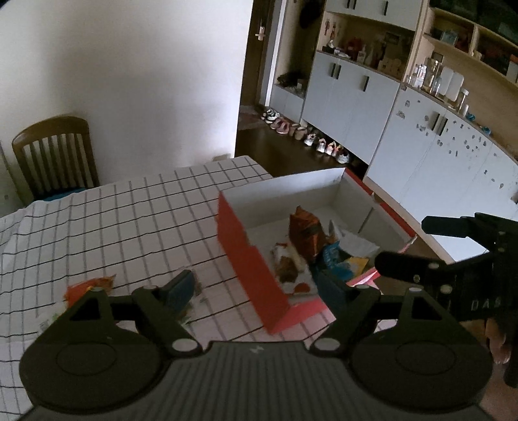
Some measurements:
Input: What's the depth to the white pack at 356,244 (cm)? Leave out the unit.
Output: 42.5
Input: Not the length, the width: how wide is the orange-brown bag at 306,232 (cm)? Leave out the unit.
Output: 7.7
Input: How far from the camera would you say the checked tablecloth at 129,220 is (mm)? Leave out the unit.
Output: 437
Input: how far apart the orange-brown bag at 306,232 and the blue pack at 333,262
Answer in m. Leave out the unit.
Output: 0.068
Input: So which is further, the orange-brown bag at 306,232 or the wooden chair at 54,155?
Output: wooden chair
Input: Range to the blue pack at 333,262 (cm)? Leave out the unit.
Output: 37.7
